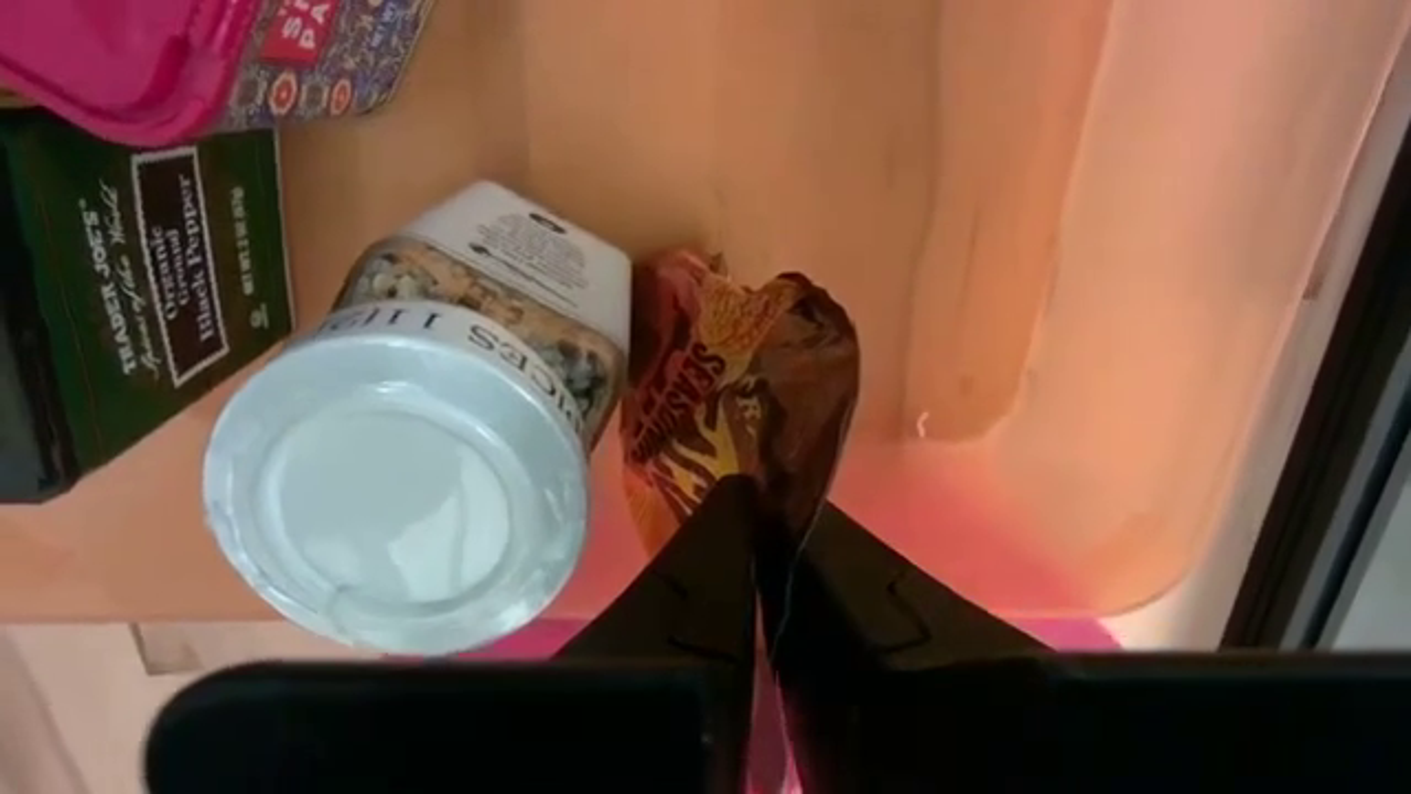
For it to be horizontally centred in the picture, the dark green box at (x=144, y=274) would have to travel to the right.
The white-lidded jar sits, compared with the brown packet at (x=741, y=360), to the left in the photo.
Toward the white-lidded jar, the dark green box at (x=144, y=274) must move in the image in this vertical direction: down.
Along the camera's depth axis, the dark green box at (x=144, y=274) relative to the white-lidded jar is farther.
